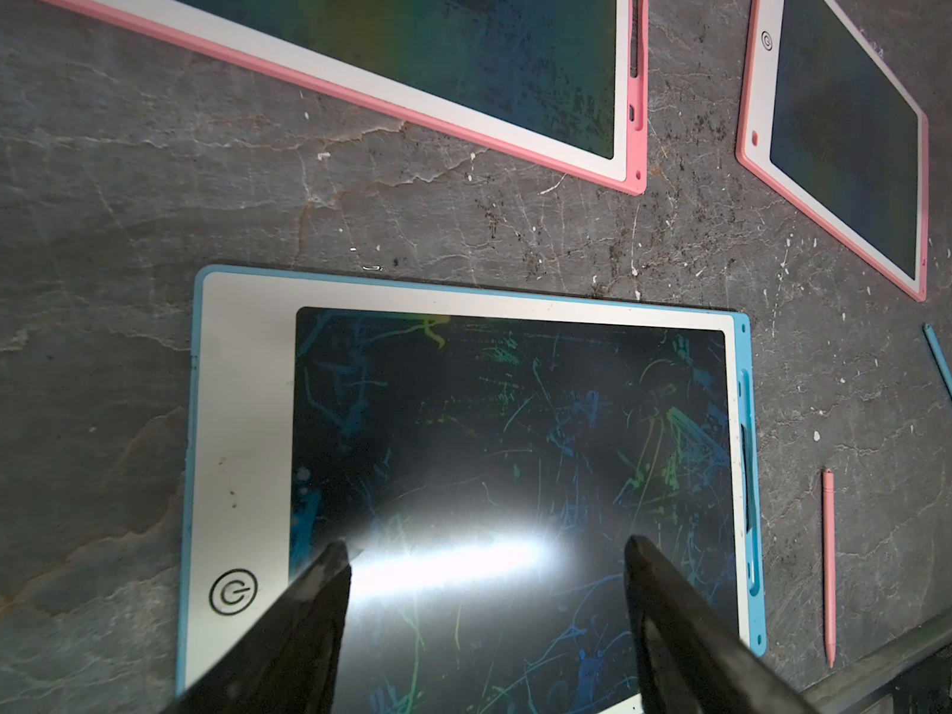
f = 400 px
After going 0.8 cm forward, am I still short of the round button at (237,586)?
yes
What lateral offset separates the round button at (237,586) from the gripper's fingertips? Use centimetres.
7.9 cm left
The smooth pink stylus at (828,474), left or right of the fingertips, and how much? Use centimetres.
23.8 cm right
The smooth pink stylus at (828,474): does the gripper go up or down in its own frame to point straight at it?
down
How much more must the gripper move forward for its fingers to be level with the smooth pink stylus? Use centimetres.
14.7 cm
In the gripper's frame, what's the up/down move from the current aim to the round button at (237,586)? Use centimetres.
3.3 cm down
